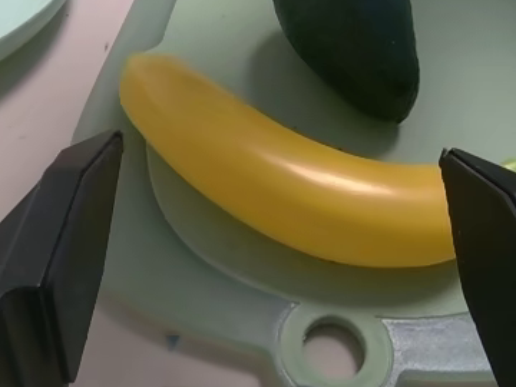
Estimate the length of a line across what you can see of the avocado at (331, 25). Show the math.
Real size ≈ 5.3 cm
Endpoints: (285, 36), (410, 9)
Size in pixels = √((410 − 285)² + (36 − 9)²) = 128 px
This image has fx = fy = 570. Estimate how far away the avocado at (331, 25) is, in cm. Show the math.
Distance = focal length × real size ÷ size in pixels = 570 × 5.3 ÷ 128 = 23.6 cm
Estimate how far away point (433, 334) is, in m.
0.180
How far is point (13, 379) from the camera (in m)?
0.083
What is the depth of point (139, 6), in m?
0.294
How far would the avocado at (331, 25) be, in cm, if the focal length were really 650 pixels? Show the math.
Distance = focal length × real size ÷ size in pixels = 650 × 5.3 ÷ 128 = 26.9 cm
